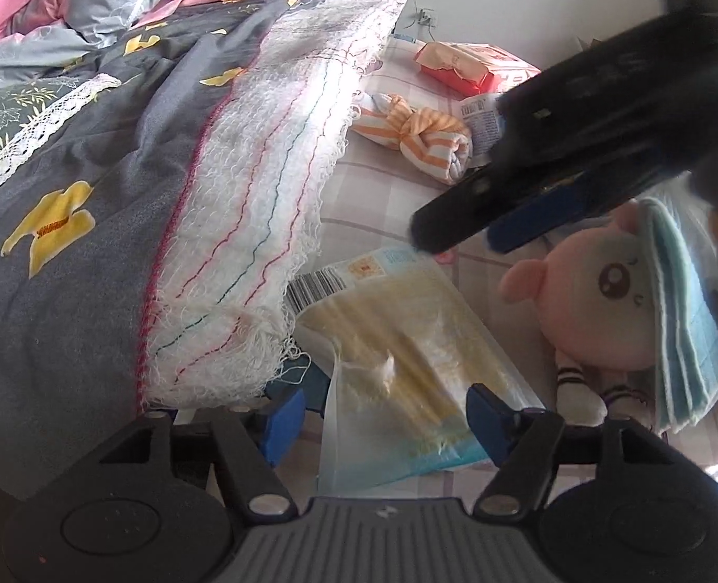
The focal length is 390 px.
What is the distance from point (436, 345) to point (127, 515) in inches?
5.99

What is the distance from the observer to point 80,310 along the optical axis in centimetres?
12.5

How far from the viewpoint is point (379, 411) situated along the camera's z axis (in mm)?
162

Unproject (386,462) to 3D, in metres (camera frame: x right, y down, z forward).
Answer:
(0.011, 0.071, 0.152)

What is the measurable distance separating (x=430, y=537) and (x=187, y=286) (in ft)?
0.403

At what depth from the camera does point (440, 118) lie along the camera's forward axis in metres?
0.298

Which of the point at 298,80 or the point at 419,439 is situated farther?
the point at 298,80

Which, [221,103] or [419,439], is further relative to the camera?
[221,103]

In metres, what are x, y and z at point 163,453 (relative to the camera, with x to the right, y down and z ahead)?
(-0.044, 0.035, 0.073)

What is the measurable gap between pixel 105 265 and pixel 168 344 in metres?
0.048

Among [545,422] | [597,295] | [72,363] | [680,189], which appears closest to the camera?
[545,422]

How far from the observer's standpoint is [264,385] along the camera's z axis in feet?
0.471

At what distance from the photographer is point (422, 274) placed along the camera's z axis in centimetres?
20.5

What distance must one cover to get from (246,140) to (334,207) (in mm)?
89

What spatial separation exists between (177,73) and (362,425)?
33.0cm

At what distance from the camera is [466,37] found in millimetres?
1609

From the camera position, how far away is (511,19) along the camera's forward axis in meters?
1.477

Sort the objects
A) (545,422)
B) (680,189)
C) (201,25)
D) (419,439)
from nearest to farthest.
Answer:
(545,422) → (419,439) → (680,189) → (201,25)

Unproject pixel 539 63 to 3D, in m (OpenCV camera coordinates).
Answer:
(0.905, -1.194, 1.608)

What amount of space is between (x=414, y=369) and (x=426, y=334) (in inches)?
0.79

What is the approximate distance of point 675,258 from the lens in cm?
14.0

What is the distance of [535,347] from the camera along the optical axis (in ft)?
0.730

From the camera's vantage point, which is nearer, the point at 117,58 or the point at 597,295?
the point at 597,295
